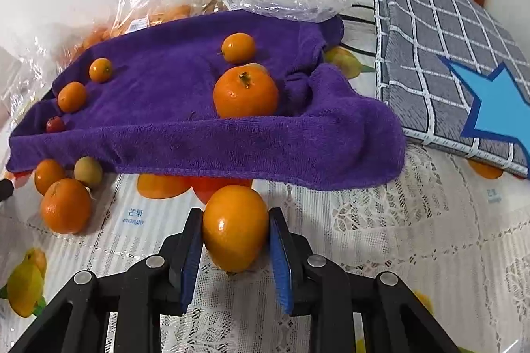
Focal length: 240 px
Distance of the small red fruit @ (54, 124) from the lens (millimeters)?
211 millimeters.
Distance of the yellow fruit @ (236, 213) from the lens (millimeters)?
104 millimeters.
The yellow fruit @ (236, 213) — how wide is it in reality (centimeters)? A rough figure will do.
3 centimeters.
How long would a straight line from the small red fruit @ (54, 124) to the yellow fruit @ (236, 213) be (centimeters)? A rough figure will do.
23 centimeters.
